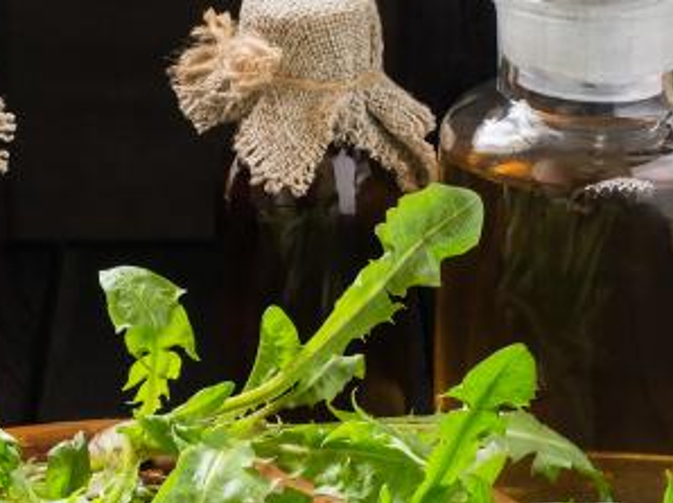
How far is the bottle neck at (x=595, y=98) from me, looking through this camera?
116.5 cm
What depth would a depth sensor at the camera report for the amber liquid in bottle at (x=608, y=285)?
118.2 cm
